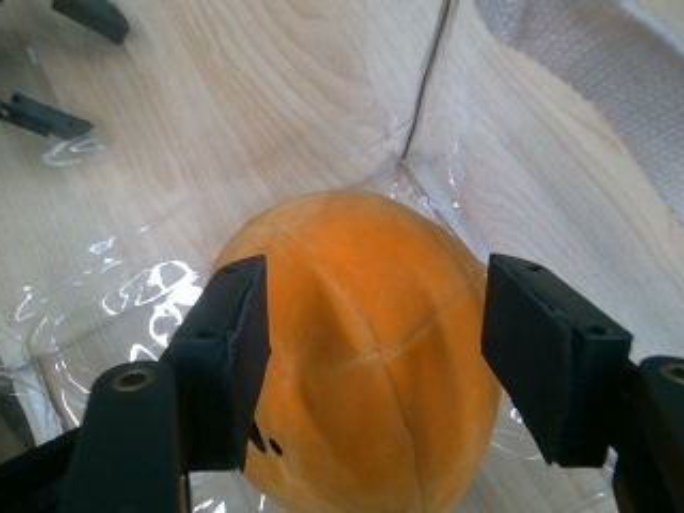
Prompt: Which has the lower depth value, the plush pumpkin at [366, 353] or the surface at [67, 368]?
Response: plush pumpkin at [366, 353]

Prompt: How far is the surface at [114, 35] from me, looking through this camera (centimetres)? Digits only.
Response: 27.7

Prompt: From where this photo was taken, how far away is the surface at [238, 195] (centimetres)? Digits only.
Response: 26.5

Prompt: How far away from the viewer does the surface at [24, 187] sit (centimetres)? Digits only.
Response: 27.2

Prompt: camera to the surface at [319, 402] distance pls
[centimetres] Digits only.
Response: 11.0

